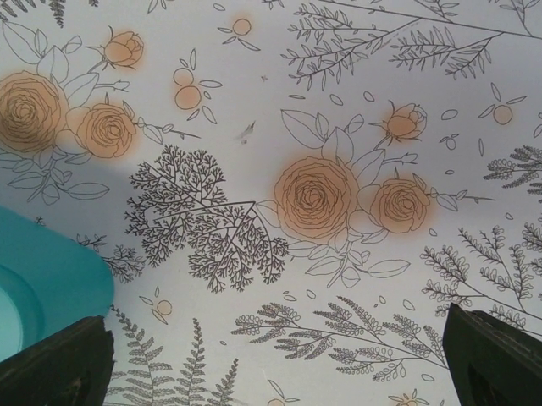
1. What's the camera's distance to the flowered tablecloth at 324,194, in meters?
Somewhere near 0.174 m.
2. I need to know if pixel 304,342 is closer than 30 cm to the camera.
yes
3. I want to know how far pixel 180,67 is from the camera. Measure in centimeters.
It's about 17.5 cm away.
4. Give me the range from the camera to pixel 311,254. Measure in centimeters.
The camera is 17.5 cm from pixel 311,254.
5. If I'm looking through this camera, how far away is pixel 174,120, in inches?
The camera is 6.9 in from pixel 174,120.
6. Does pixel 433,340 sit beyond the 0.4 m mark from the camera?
no
